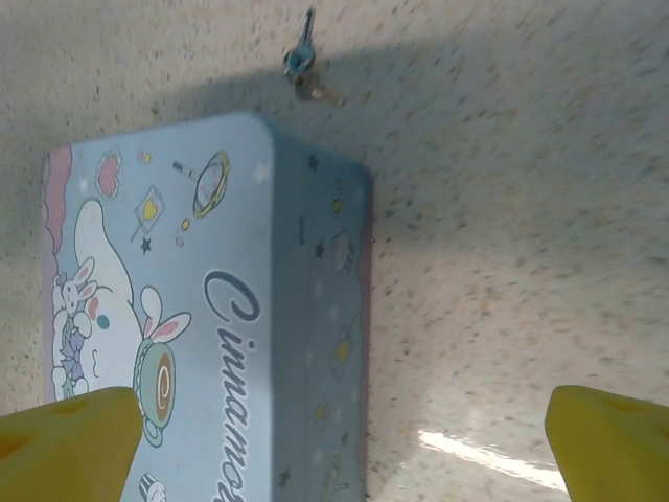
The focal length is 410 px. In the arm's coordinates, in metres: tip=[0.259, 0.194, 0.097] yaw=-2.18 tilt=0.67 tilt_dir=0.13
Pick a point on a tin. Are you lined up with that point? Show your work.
Tin: pixel (188, 314)
Spot straight below the gripper: (441, 340)
Error right in the image ≈ -0.062 m
Error up in the image ≈ 0.016 m
Image right, in the arm's axes = (cos(yaw), sin(yaw)) = (cos(-2.18), sin(-2.18)) = (-0.572, -0.820)
Image up, in the arm's axes = (-sin(yaw), cos(yaw)) = (0.820, -0.572)
Move = error right × image right + error up × image up = -0.062 × (-0.572, -0.820) + 0.016 × (0.820, -0.572) = (0.049, 0.042) m
New position = tip + move = (0.259, 0.194) + (0.049, 0.042) = (0.308, 0.236) m
Distance to move = √(0.049² + 0.042²) = 0.065 m
Lined up (within 0.02 m)? 0.065 ≥ 0.02, so no
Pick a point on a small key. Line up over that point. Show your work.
Small key: pixel (301, 61)
Spot straight below the gripper: (441, 340)
Error right in the image ≈ -0.066 m
Error up in the image ≈ 0.132 m
Image right, in the arm's axes = (cos(yaw), sin(yaw)) = (cos(-2.18), sin(-2.18)) = (-0.572, -0.820)
Image up, in the arm's axes = (-sin(yaw), cos(yaw)) = (0.820, -0.572)
Move = error right × image right + error up × image up = -0.066 × (-0.572, -0.820) + 0.132 × (0.820, -0.572) = (0.146, -0.021) m
New position = tip + move = (0.259, 0.194) + (0.146, -0.021) = (0.405, 0.173) m
Distance to move = √(0.146² + (-0.021)²) = 0.148 m
Lined up before moving (within 0.02 m)? 0.148 ≥ 0.02, so no
